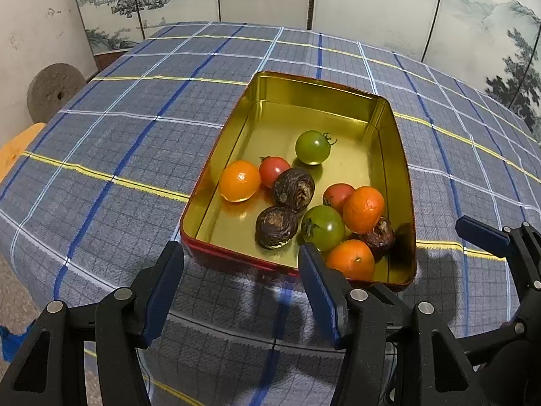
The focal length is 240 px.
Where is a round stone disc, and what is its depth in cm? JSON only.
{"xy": [53, 90], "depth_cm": 110.9}
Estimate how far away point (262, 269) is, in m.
0.155
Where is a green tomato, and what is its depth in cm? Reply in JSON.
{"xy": [312, 147], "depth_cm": 23.1}
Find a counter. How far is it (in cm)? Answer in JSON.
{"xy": [119, 151], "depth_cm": 27.8}
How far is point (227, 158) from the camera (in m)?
0.247
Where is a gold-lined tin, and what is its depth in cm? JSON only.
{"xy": [318, 88], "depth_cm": 28.1}
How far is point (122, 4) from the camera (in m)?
1.014
